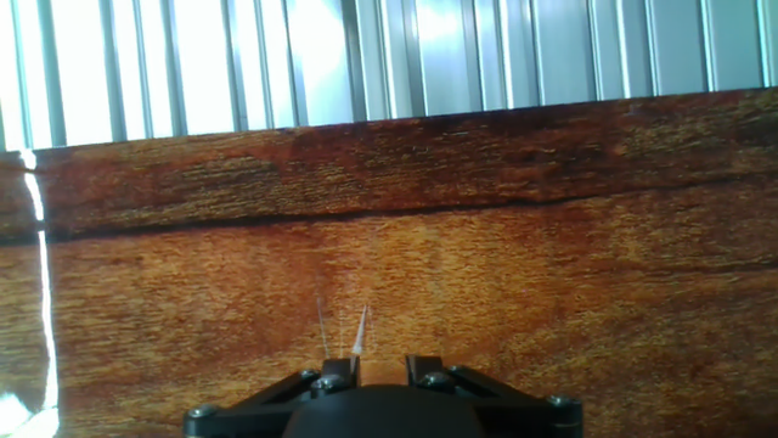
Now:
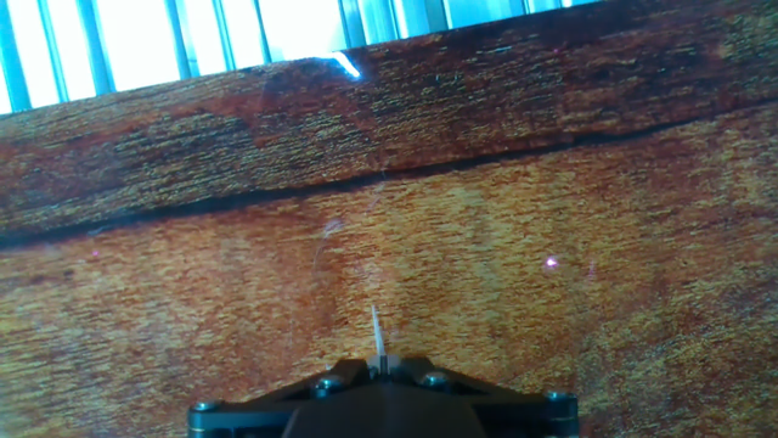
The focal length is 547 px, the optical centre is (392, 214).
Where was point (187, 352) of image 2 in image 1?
[217, 323]
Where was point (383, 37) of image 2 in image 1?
[379, 116]
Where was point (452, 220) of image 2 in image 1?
[415, 249]
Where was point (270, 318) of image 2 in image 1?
[279, 305]
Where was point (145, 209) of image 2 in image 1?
[199, 219]
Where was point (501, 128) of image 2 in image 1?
[456, 188]
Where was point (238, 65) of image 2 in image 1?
[276, 125]
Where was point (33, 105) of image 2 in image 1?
[128, 138]
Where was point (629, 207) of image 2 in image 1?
[540, 253]
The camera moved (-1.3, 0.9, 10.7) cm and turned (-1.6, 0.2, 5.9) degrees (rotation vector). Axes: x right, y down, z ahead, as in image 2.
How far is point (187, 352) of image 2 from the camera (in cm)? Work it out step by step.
In image 1: (217, 323)
Lens distortion: small
With the camera's turn undone = (217, 323) rotated by (1.6, -0.2, -5.9) degrees = (227, 325)
Shift in x = 227 − 187 = 40 px
Pixels from centre = 227 − 392 = -165 px
Depth = (focal length × move right − pixels from centre × move ahead) ÷ shift = (547 × (-1.3) − (-165) × 10.7) ÷ 40 = (-711.1 − (-1765.5)) ÷ 40 = 1054.4 ÷ 40 = 26.4 cm
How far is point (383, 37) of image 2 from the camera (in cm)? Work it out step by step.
In image 1: (379, 116)
Lens distortion: small
With the camera's turn undone = (379, 116) rotated by (1.6, -0.2, -5.9) degrees = (366, 102)
Shift in y = 102 − 37 = 65 px
Pixels from centre = 102 − 214 = -112 px
Depth = (focal length × move down − pixels from centre × move ahead) ÷ shift = (547 × 0.9 − (-112) × 10.7) ÷ 65 = (492.3 − (-1198.4)) ÷ 65 = 1690.7 ÷ 65 = 26.0 cm
